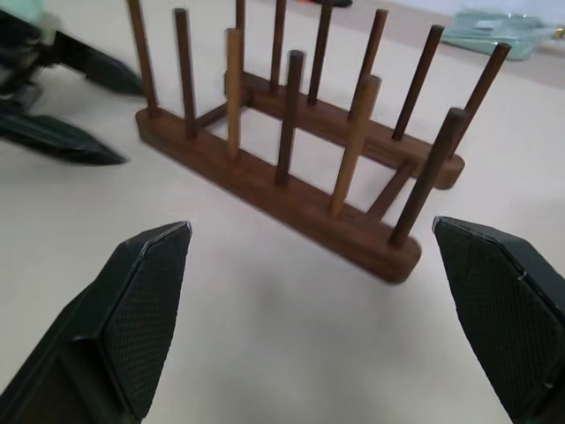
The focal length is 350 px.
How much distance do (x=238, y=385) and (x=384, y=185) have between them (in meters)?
0.167

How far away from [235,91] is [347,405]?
0.530ft

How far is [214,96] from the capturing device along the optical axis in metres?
0.324

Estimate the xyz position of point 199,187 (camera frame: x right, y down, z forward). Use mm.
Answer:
(-52, -16, 231)

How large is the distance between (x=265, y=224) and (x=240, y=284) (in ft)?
0.147

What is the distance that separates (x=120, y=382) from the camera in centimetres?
6.2

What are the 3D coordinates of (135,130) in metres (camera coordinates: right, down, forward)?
(-0.111, -0.064, 0.271)

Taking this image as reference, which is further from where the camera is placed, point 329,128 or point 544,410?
point 329,128

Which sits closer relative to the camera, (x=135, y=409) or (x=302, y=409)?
(x=135, y=409)

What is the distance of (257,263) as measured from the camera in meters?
0.189

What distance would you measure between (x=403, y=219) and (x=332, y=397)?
8.6 cm

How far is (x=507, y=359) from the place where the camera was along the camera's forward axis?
0.231ft

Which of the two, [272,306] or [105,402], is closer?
[105,402]

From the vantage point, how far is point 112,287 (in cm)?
6.5

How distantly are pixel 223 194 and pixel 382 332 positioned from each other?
0.126 m

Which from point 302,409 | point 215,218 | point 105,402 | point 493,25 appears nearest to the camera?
point 105,402

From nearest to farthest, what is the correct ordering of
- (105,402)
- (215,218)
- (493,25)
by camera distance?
(105,402), (215,218), (493,25)

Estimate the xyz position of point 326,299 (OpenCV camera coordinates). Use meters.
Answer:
(0.024, 0.044, 0.177)

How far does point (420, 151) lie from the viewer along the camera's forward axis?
9.95 inches

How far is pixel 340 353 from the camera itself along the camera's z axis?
15.5 cm

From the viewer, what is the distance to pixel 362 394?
0.142 metres

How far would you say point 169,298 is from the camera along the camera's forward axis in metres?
0.085

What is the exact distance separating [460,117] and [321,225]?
0.086 metres
